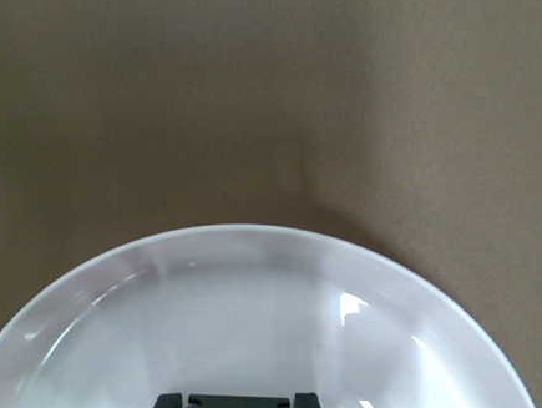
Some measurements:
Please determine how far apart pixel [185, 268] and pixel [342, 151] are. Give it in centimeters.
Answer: ~5.9 cm
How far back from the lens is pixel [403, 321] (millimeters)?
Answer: ~142 mm
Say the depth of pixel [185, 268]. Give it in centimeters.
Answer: ~14.3 cm
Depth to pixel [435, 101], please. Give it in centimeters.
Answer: ~14.8 cm
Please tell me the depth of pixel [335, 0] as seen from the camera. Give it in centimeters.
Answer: ~14.8 cm
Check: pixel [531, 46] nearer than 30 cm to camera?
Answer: yes
